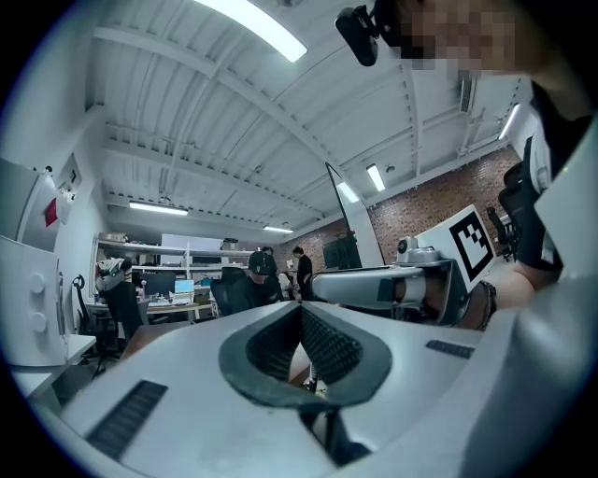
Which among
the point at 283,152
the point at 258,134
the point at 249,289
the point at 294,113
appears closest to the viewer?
the point at 249,289

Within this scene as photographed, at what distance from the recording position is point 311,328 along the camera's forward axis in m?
0.088

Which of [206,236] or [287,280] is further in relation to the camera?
[206,236]

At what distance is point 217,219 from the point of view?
3503mm

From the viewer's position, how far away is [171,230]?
2.805 meters

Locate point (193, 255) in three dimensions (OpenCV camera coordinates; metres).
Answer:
(-2.679, 0.449, 3.073)

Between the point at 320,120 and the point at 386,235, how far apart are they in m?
3.267

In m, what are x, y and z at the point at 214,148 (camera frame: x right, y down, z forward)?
(-1.292, -1.350, 1.740)

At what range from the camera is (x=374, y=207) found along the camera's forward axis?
382.8 centimetres

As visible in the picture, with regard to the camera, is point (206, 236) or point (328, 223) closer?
point (206, 236)

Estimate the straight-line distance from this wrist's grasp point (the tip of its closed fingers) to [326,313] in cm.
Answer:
2.6

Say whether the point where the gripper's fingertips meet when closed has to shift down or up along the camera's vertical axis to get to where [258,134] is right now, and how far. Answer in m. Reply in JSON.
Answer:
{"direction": "up", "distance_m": 1.540}

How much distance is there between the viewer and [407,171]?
119.29 inches

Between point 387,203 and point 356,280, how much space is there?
4.395 meters

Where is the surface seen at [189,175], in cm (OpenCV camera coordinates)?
(-199.9, -112.1, 205.1)

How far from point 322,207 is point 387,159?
7.503 ft

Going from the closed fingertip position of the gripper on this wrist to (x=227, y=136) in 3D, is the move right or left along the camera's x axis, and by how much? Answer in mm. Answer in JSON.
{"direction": "left", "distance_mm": 1030}

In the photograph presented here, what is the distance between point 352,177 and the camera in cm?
312.3

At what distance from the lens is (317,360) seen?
7.9 cm

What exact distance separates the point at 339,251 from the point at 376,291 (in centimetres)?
390.6

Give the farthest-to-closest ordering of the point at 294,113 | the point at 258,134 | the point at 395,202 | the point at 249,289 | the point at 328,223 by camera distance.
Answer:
the point at 328,223, the point at 395,202, the point at 258,134, the point at 294,113, the point at 249,289

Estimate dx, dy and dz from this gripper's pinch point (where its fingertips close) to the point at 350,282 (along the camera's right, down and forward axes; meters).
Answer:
(0.037, -0.014, 0.006)

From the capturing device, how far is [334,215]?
446.0cm

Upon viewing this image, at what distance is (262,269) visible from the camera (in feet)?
3.237

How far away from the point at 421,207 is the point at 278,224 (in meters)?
4.459

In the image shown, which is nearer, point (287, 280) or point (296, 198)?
point (287, 280)

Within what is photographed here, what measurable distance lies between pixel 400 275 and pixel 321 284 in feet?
0.230
